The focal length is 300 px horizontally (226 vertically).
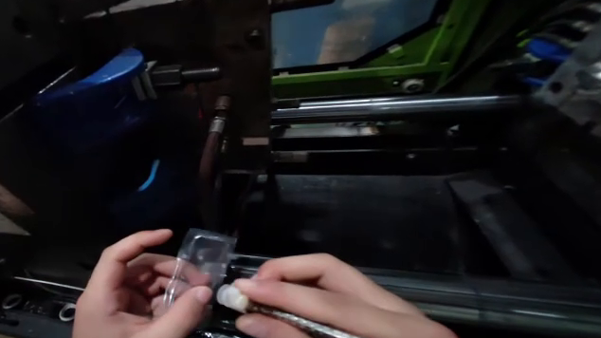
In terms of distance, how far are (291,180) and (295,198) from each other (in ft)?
0.280

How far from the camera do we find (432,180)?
117.6cm

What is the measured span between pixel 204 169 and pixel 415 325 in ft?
0.726

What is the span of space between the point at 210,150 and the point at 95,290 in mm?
206

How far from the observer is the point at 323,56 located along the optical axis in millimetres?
2843

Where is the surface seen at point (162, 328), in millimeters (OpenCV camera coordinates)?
(-81, 134, 172)

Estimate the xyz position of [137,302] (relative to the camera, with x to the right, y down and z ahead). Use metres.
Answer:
(-0.114, 0.133, 0.198)

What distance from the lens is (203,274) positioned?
0.225m

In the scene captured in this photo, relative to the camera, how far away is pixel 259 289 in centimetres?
16.4

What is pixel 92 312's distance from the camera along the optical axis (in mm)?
157

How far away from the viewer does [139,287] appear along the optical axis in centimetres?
20.1

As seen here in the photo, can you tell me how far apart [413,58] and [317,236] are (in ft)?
2.580

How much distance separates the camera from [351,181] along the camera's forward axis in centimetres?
114.2

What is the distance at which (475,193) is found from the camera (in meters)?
1.099

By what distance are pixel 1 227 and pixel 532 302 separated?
25.69 inches

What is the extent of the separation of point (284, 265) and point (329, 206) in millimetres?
909

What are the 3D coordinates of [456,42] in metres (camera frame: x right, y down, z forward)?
(0.400, -0.477, 1.105)

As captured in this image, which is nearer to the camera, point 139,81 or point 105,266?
point 105,266

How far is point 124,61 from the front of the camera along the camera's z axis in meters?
0.257
